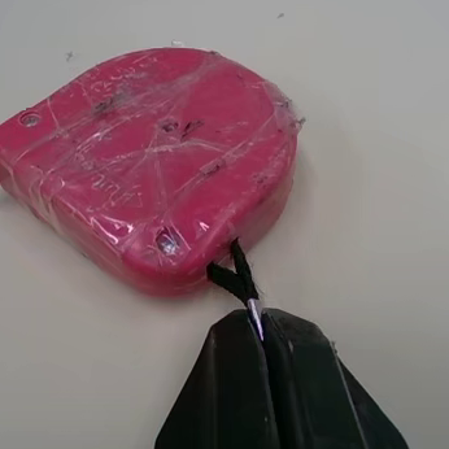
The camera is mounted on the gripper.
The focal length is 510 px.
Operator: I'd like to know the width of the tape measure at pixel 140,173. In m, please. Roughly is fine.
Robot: Probably around 0.06 meters.
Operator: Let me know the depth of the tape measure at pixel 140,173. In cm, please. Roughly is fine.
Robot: Close to 11 centimeters.
